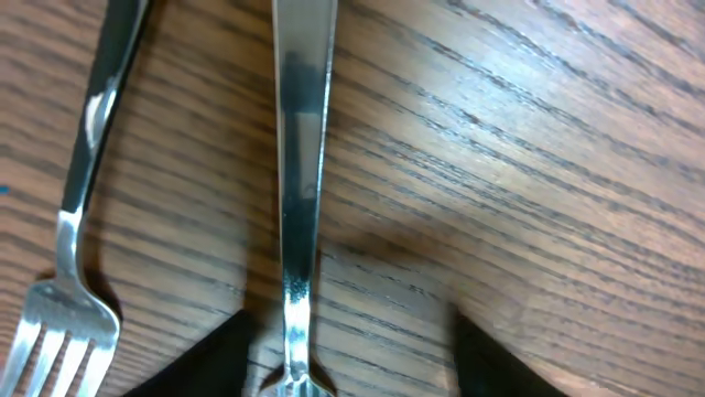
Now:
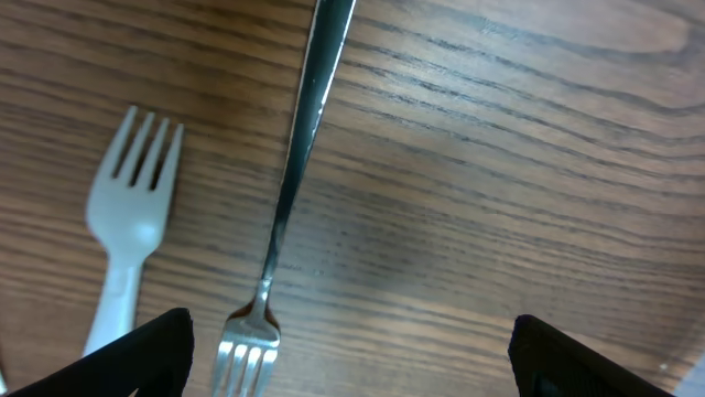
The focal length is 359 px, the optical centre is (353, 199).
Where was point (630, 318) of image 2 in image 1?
[680, 368]
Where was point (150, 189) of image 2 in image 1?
out of view
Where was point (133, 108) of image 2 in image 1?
out of view
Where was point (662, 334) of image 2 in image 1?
out of view
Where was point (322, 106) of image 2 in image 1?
out of view
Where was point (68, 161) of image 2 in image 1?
out of view
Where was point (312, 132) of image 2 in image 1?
out of view
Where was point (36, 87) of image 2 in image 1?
out of view
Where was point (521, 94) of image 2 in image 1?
out of view
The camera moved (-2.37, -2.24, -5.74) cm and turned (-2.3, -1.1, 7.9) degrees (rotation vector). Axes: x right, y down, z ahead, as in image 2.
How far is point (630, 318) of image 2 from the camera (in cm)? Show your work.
In image 1: (680, 368)
Lens distortion: small
With the camera's turn undone = (680, 368) rotated by (2.3, 1.1, -7.9) degrees = (707, 307)
Disparity in x = 707 - 630 = 77 px
Pixels from centre = 707 - 353 = 354 px
Depth = (focal length · move right - pixels from centre · move ahead) / disparity = (359 · (-2.37) - 354 · (-5.74)) / 77 = (-850.83 - (-2031.96)) / 77 = 1181.13 / 77 = 15.3 cm
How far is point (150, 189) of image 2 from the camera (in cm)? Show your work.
In image 1: out of view, so can't triangulate
Depth by eye ≈ 12.2 cm
